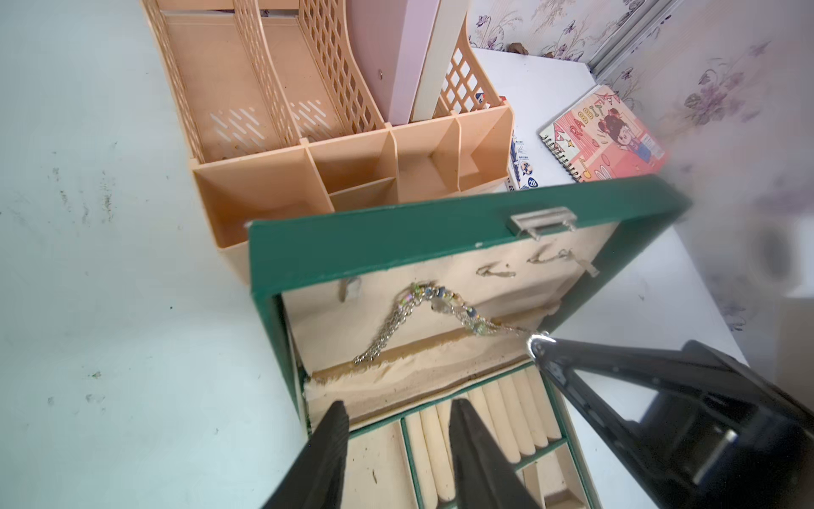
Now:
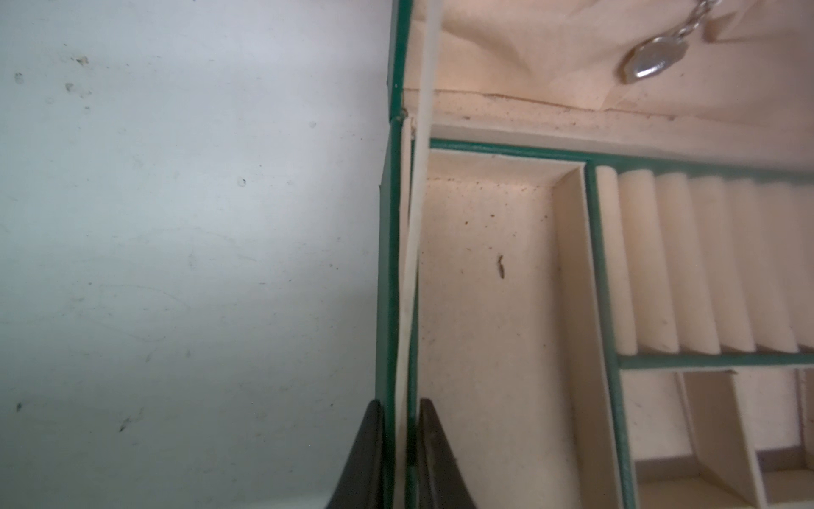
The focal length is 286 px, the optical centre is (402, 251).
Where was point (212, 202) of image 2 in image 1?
[199, 454]
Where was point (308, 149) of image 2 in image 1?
[258, 396]
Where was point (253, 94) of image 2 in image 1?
[219, 368]
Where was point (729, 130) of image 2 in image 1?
[463, 374]
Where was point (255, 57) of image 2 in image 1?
[218, 341]
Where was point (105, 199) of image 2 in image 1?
[125, 474]
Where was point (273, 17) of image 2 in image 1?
[227, 309]
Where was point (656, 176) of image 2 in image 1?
[434, 405]
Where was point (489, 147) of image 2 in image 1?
[354, 419]
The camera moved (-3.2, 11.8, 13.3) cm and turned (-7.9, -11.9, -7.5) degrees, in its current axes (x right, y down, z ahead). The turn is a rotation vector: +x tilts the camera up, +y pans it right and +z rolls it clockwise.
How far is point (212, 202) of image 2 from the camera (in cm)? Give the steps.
Match in image 1: (199, 454)
Lens distortion: small, but non-square pixels can throw off triangulation
Depth ≈ 13.7 cm
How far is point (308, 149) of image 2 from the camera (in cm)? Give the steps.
Match in image 1: (258, 396)
Lens distortion: small, but non-square pixels can throw off triangulation
Depth ≈ 14.9 cm
